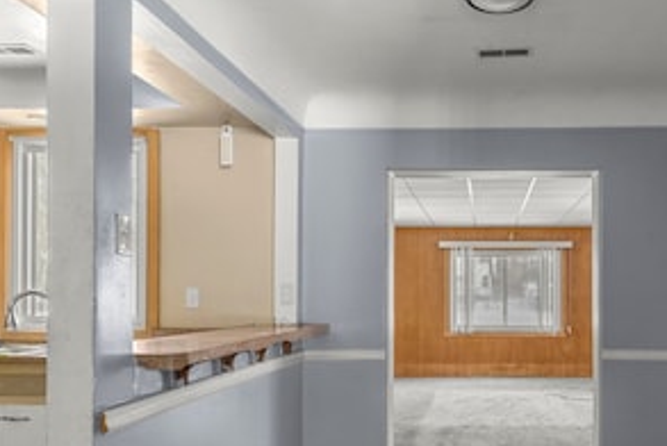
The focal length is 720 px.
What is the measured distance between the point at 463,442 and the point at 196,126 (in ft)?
10.8

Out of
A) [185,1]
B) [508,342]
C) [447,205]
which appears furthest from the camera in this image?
[508,342]

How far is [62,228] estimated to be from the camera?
239cm

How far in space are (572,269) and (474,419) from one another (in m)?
4.30

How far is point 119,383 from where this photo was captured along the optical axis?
2463mm

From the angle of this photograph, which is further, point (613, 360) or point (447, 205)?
point (447, 205)

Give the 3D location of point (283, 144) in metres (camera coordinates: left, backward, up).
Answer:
(0.28, -4.69, 0.47)

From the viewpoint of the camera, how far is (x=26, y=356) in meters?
4.17

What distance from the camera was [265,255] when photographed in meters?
4.61

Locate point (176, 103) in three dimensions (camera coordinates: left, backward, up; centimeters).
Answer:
(84, -440, 65)

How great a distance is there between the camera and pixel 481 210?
29.7ft

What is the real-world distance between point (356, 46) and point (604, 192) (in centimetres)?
182

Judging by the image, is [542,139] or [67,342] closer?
[67,342]

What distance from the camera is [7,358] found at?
4170mm

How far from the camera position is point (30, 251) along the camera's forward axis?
494 cm

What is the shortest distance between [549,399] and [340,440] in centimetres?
481

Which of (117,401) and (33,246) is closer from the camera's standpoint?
(117,401)

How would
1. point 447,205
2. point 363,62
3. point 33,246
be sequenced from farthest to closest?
point 447,205
point 33,246
point 363,62

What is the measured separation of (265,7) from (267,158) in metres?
1.48

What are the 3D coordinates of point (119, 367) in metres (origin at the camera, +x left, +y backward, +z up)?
(0.67, -2.46, -0.48)

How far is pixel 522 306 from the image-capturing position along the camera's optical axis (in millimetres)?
10819

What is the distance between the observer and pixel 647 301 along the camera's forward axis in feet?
14.0

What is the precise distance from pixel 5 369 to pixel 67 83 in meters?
2.33
